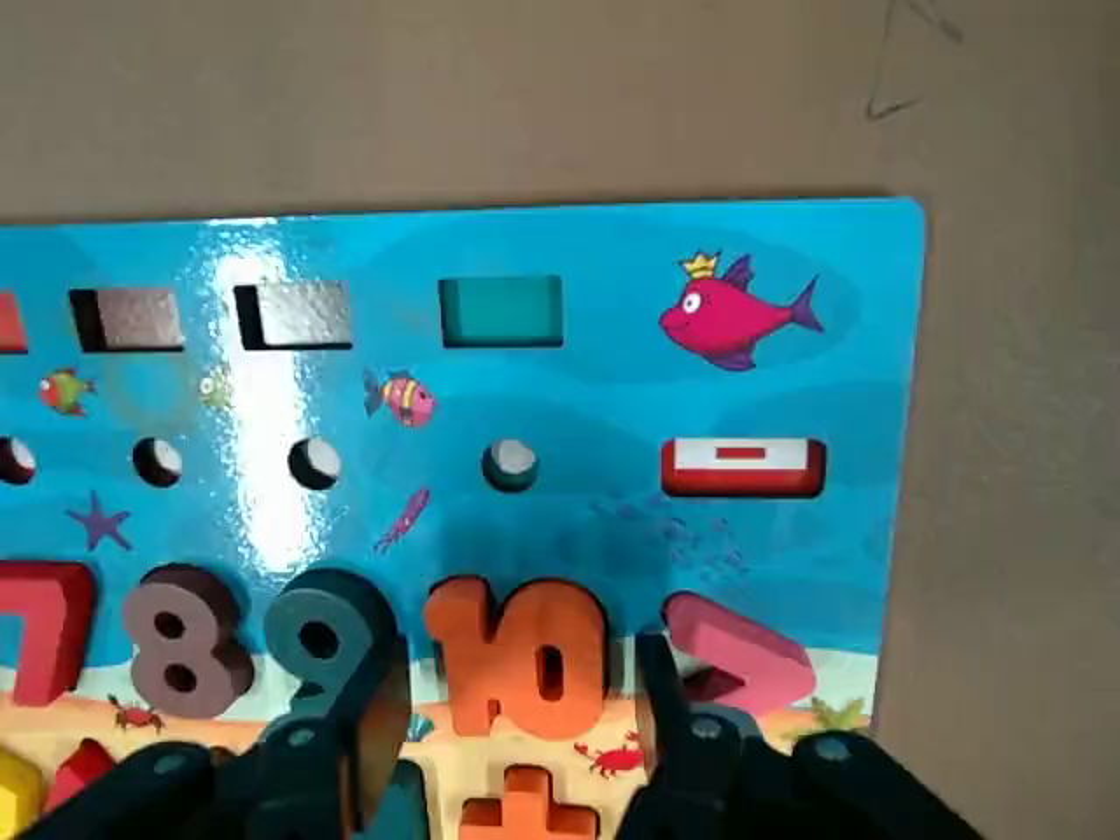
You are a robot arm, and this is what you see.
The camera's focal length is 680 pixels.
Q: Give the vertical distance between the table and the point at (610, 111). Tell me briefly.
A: It's 0.0cm up.
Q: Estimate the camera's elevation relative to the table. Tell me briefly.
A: The camera is at 14.1cm.
